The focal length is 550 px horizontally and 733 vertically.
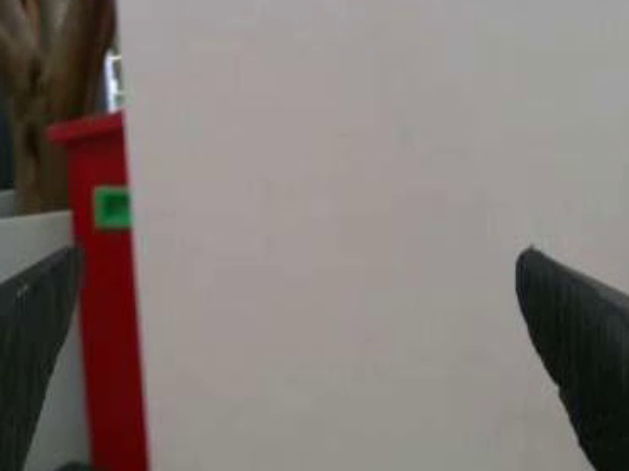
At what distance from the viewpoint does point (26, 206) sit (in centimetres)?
85.0

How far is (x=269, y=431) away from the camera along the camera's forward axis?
482 mm

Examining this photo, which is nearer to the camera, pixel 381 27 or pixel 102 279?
pixel 381 27

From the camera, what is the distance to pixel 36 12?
89.2 centimetres

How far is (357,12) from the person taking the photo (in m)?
0.429

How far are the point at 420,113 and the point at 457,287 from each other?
0.105 meters

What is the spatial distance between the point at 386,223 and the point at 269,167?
0.331 ft

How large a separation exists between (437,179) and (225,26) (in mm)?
193

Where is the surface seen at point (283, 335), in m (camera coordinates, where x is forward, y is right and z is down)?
(0.470, -0.028, 0.065)

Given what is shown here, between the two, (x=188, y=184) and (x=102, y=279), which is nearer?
(x=188, y=184)

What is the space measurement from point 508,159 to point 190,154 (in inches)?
9.98

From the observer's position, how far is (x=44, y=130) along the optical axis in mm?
835

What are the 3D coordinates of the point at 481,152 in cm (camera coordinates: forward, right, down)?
(42.4, 12.3, -4.6)

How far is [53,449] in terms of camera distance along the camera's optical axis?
71.9cm

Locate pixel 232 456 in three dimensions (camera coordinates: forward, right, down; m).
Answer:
(0.491, -0.076, 0.153)

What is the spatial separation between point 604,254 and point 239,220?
27.7cm

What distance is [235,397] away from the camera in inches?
19.06

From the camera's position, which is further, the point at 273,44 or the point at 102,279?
the point at 102,279

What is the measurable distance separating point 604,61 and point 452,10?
0.346 ft

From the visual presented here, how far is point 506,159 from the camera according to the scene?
421mm

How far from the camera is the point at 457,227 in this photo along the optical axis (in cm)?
43.3
